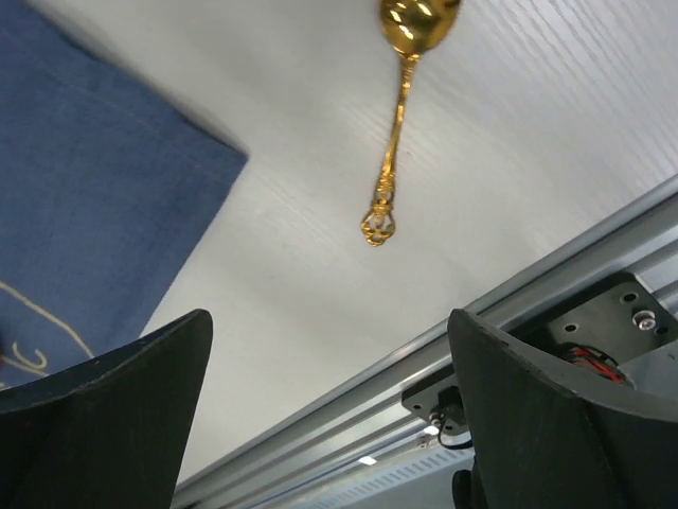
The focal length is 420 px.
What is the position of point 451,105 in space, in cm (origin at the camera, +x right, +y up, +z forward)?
(5.7, 7.7, 20.9)

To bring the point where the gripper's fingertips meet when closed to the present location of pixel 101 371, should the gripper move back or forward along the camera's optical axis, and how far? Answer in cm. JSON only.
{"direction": "back", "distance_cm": 6.2}

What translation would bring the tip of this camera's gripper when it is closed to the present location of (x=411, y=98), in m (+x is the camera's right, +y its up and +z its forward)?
(0.040, 0.101, 0.060)

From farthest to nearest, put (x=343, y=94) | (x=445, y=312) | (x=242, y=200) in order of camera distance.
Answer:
1. (x=445, y=312)
2. (x=242, y=200)
3. (x=343, y=94)

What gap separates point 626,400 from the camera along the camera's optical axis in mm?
71

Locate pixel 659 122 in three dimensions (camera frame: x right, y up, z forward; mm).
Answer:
(159, 67, 203)

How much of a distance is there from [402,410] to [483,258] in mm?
178

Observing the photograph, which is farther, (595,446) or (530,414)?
(530,414)

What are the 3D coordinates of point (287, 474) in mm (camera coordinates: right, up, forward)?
(-59, -249, 474)

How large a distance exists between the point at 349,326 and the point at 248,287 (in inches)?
3.18

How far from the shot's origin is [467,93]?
0.673 feet

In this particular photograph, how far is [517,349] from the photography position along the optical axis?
0.104 m

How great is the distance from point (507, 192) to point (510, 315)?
95 mm

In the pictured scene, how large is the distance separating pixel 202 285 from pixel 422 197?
0.171m

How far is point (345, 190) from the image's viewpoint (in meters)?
0.245

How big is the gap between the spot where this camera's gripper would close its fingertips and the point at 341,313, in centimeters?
16.1

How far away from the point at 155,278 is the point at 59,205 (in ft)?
0.252

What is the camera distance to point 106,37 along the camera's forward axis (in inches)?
8.08

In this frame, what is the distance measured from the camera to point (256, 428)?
16.74 inches

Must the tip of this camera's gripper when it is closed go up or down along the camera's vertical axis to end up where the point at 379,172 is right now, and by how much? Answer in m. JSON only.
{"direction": "up", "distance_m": 0.069}

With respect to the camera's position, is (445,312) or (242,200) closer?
(242,200)

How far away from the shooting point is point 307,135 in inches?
8.93

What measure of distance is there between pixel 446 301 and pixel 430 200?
0.082 metres

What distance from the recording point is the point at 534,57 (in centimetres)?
19.2

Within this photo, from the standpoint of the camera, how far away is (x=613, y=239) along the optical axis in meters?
0.251

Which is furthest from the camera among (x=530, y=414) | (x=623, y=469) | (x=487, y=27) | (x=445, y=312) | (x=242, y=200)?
(x=445, y=312)

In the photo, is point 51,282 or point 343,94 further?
point 51,282
